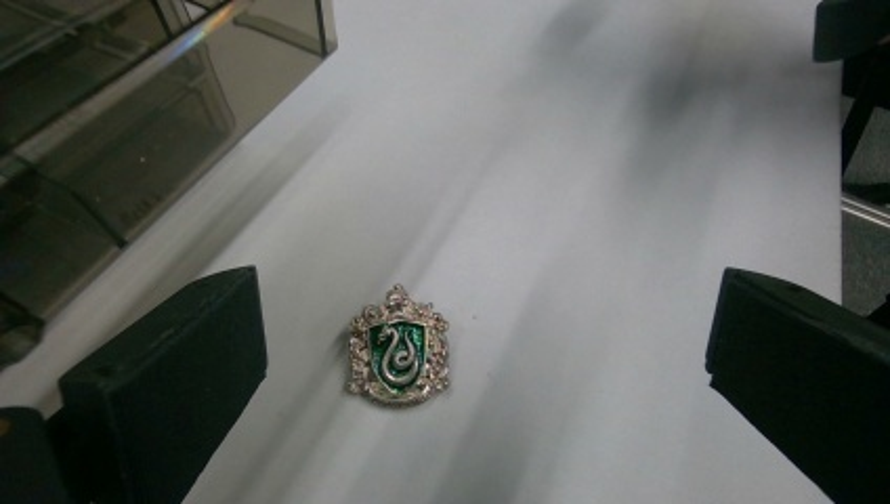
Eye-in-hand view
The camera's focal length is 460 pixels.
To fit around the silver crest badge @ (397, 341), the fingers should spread 1.3 inches.
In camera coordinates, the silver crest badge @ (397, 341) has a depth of 6.0 inches.
